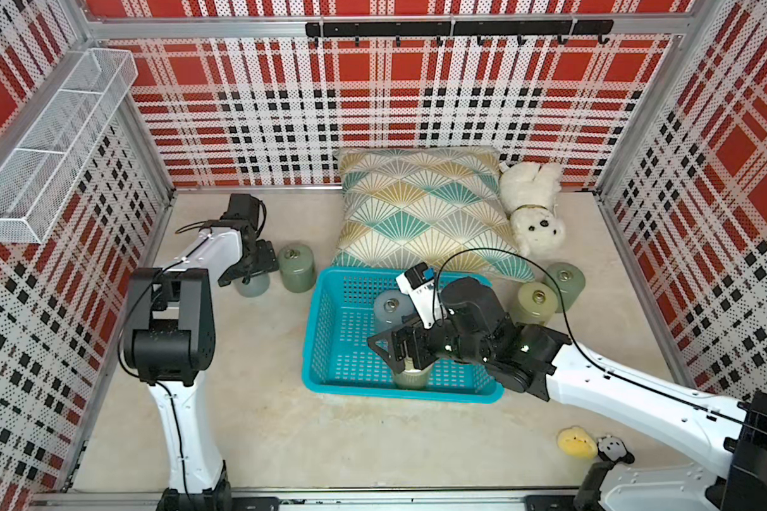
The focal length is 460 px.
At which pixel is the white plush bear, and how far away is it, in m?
(530, 193), 1.103 m
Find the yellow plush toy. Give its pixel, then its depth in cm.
(575, 439), 81.1 cm
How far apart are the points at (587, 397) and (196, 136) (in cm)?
102.6
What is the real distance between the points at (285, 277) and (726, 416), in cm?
77.7
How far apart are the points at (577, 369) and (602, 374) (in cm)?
2.6
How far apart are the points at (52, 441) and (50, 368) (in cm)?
13.1
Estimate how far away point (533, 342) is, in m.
0.58
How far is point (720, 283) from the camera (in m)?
0.88
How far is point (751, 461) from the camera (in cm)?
40.3
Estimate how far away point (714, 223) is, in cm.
89.2
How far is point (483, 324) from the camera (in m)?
0.59
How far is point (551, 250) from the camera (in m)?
1.07
